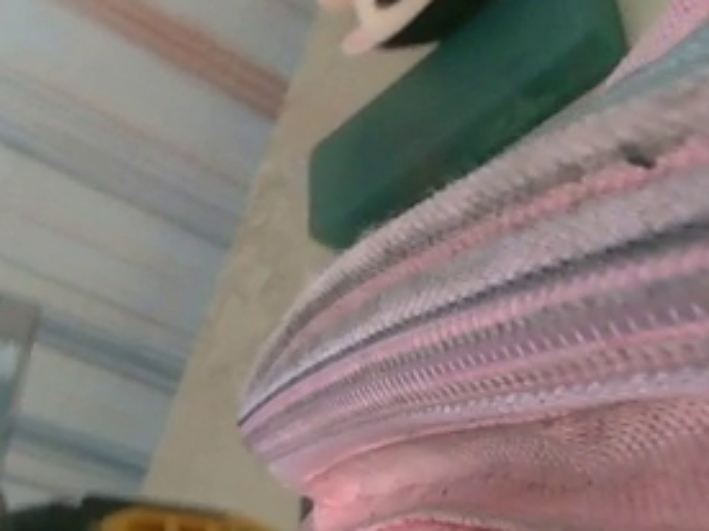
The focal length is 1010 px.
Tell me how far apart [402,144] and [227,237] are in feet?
0.897

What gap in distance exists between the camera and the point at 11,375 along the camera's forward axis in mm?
192

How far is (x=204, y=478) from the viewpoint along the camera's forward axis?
60.4 cm

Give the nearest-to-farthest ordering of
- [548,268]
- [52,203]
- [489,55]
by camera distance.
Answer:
[548,268] → [489,55] → [52,203]

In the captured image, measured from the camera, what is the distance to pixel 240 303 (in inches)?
25.77

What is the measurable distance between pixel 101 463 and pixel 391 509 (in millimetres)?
653

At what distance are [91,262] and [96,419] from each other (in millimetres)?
112

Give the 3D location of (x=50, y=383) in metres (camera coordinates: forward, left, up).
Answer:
(0.690, 0.212, -0.082)

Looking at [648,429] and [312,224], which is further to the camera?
[312,224]

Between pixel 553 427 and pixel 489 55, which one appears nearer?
pixel 553 427

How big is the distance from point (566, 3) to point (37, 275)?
15.94 inches

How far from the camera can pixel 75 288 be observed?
699 mm

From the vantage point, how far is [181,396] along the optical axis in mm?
673

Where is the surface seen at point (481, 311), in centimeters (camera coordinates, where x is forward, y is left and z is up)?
(8.3, -1.0, -0.4)

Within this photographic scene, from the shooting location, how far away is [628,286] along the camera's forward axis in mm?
75

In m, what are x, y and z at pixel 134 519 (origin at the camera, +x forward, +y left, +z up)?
(0.249, 0.055, -0.064)

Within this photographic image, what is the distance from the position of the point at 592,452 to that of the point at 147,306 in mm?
667

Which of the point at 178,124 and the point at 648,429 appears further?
the point at 178,124

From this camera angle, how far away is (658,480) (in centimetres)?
8.1

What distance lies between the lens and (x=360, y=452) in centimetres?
9.8

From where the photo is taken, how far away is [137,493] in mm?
725

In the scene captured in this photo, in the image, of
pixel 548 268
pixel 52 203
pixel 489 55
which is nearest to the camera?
pixel 548 268
